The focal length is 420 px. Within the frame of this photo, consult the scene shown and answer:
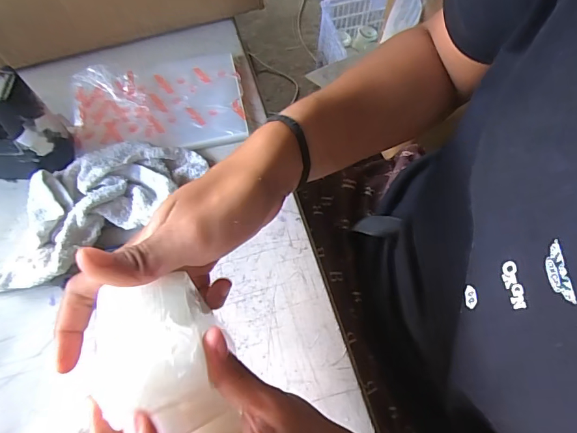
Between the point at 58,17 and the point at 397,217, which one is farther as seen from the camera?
the point at 58,17

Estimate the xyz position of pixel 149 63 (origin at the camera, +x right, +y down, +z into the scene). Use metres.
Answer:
(-0.160, -0.176, 0.483)

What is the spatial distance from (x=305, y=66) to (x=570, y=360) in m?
1.444

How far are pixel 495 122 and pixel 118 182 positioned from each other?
0.329 meters

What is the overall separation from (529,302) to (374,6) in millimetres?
1311

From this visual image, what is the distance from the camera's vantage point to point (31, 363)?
360 mm

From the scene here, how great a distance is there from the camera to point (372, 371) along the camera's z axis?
1.420 feet

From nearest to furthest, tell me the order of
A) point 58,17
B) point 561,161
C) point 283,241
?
1. point 561,161
2. point 283,241
3. point 58,17

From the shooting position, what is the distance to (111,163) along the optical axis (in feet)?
1.351

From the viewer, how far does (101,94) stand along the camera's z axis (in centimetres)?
45.9

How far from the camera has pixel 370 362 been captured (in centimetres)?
43.7

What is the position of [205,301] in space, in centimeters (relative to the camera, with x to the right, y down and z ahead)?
(-5.5, 5.7, 27.7)

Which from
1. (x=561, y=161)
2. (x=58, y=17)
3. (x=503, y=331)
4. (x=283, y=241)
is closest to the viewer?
(x=561, y=161)

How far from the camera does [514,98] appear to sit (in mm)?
248

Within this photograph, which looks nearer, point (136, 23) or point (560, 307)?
point (560, 307)

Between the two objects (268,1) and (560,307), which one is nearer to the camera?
(560,307)

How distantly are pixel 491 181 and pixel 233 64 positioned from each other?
1.074 ft

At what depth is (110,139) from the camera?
437 millimetres

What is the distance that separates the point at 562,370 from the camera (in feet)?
0.666

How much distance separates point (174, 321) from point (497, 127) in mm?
229

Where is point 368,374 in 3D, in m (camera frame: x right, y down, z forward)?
(0.083, 0.164, 0.431)

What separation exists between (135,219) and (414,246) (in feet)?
0.841

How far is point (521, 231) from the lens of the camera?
0.227m
